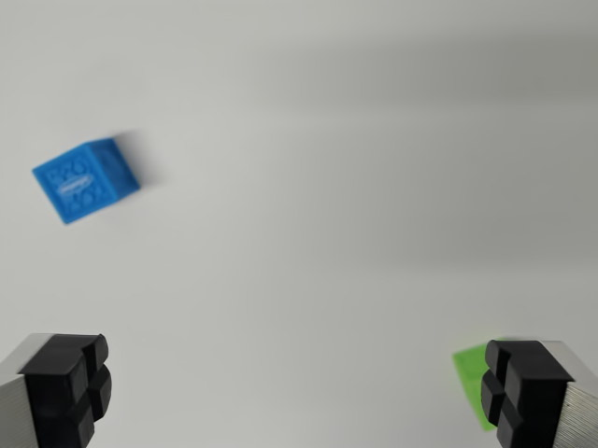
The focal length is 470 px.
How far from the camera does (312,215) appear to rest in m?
0.446

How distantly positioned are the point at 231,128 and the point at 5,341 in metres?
0.328

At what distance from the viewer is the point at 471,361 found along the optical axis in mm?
452

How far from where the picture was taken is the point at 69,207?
40.5cm

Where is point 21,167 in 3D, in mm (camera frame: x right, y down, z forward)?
(-266, -54, 444)

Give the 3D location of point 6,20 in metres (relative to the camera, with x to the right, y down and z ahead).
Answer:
(-0.259, -0.178, 0.409)

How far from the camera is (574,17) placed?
392 millimetres

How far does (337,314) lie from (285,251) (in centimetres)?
8.3

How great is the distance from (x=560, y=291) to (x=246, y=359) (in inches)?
12.43

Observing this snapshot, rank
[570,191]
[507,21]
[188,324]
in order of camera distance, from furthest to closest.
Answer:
1. [188,324]
2. [570,191]
3. [507,21]

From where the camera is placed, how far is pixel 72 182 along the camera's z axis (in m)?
0.398

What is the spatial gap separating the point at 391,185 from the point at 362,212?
0.122ft

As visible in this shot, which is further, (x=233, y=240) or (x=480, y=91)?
(x=233, y=240)

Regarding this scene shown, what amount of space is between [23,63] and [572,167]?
494 millimetres

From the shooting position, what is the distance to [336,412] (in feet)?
1.645

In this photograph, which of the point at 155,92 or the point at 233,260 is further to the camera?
the point at 233,260

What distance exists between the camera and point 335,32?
402mm

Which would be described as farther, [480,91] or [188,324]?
[188,324]

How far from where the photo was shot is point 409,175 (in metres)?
0.432

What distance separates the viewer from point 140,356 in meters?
0.492

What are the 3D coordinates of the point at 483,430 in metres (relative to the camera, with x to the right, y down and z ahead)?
(0.186, 0.216, 0.500)

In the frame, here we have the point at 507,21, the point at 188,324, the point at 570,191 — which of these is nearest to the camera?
the point at 507,21

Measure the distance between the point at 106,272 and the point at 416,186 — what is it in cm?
31.0
